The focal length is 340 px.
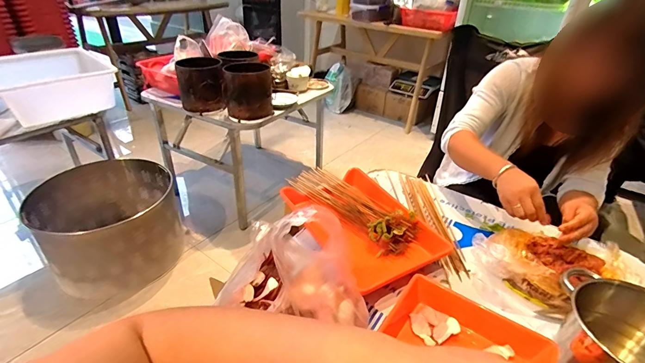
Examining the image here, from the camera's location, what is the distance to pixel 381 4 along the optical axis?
241.6cm

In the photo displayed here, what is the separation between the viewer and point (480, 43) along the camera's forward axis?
4.257ft

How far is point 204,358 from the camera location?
247mm

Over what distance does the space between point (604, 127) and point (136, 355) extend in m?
1.12

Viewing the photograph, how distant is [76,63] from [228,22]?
65.6 centimetres

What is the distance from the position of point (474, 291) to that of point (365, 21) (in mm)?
2385

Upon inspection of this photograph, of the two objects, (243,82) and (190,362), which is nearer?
(190,362)

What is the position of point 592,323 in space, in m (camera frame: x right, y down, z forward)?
(0.426, 0.224, 0.540)

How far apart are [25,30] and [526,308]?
222.5 cm

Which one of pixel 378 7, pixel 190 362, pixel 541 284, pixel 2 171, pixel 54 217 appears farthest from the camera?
pixel 378 7

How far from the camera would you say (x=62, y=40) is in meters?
1.78

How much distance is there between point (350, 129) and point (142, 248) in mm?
1869

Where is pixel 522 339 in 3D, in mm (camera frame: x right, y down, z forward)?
(325, 256, 556)

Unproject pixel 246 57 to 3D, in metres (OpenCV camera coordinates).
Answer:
(-0.322, -0.528, 1.461)

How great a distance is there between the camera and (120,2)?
2.02m

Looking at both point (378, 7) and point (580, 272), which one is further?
point (378, 7)

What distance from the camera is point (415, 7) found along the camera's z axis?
2.26m

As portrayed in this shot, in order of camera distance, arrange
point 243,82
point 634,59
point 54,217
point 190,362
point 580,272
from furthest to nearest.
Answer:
point 54,217
point 243,82
point 634,59
point 580,272
point 190,362

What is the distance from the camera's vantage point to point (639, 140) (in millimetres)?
1221

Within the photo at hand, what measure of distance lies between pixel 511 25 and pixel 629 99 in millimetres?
1659

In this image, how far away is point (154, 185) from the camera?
5.022ft

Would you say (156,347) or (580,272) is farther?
(580,272)

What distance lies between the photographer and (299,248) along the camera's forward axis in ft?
2.17
